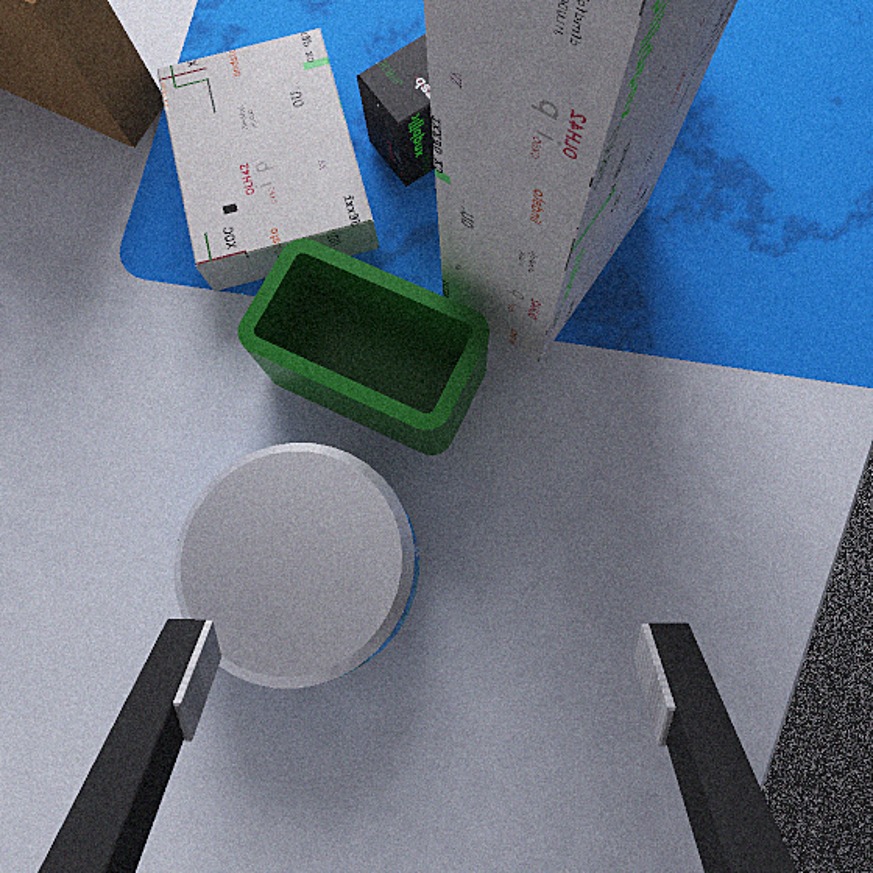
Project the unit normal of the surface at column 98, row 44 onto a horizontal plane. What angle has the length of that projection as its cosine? approx. 0 deg
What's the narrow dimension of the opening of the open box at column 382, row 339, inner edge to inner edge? approx. 3.7cm
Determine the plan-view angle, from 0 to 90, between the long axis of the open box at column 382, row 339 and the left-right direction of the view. approx. 26 deg
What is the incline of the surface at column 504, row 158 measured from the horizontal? approx. 90 deg
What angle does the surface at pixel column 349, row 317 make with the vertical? approx. 89 deg
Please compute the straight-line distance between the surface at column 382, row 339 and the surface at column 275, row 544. approx. 9.8cm
